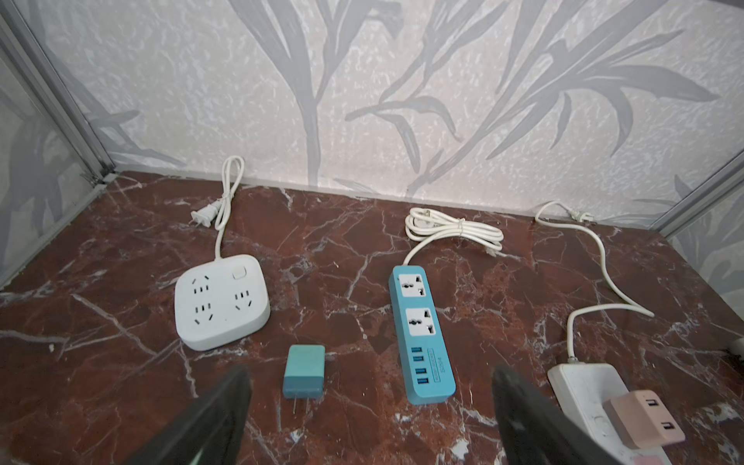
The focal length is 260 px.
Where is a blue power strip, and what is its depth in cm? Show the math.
Location: (424, 360)
Endpoints: (397, 338), (440, 330)
Size in pixels = √((440 - 397)² + (338 - 330)²) = 44 px
Actual size ≈ 5.5 cm
Depth = focal length · actual size / size in pixels = 260 · 5.5 / 44 = 32.5 cm
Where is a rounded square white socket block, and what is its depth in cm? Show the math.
Location: (223, 310)
Endpoints: (208, 262), (230, 342)
Size in pixels = √((230 - 208)² + (342 - 262)²) = 83 px
Actual size ≈ 10.2 cm
Depth = focal length · actual size / size in pixels = 260 · 10.2 / 83 = 32.0 cm
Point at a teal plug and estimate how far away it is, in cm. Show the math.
Location: (303, 372)
Endpoints: (285, 371), (324, 372)
Size in pixels = √((324 - 285)² + (372 - 371)²) = 39 px
Actual size ≈ 4.1 cm
Depth = focal length · actual size / size in pixels = 260 · 4.1 / 39 = 27.3 cm
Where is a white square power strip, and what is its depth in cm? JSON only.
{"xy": [585, 384], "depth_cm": 31.1}
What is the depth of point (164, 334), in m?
0.307
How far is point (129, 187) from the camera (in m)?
0.445
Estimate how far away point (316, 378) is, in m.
0.277
